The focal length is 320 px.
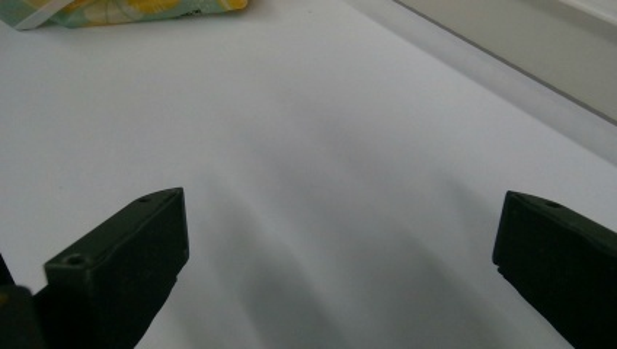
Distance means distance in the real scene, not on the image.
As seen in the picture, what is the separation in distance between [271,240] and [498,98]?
124 mm

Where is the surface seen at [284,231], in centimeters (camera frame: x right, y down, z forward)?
(-0.9, 2.3, 12.7)

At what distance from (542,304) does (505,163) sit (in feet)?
0.249

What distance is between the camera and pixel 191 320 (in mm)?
114

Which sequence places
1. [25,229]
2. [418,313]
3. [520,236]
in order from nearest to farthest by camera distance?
[520,236], [418,313], [25,229]

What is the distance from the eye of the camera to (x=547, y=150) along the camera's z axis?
0.136 metres

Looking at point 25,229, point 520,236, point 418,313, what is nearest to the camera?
point 520,236

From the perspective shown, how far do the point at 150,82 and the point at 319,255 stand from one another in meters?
0.126

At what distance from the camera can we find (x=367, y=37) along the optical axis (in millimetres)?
171

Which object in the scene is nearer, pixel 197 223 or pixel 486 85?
pixel 197 223

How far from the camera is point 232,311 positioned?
0.378ft

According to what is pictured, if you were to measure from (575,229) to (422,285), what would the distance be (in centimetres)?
5.9

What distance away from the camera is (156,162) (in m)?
0.144

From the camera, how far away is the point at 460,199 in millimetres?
129

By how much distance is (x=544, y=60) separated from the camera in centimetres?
14.2

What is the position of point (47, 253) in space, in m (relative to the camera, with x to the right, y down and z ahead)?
(-0.106, 0.033, 0.128)

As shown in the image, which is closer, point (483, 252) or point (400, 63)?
point (483, 252)

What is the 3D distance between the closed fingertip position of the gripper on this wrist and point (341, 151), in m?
0.034

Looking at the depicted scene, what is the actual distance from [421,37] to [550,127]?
0.076 metres

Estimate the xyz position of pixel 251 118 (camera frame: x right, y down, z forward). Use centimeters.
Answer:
(-2.7, -2.7, 15.2)

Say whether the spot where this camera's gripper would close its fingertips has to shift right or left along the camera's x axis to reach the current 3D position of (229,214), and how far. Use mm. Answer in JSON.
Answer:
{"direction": "left", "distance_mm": 42}

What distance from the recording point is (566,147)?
0.136 m

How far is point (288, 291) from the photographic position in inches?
4.61

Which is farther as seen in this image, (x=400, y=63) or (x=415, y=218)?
(x=400, y=63)

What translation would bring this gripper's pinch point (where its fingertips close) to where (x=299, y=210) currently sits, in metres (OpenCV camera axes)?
(-0.012, 0.008, 0.018)

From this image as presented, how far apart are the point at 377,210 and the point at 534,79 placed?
0.104 metres

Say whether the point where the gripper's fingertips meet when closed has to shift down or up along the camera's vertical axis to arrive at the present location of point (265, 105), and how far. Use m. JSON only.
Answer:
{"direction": "up", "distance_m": 0.040}
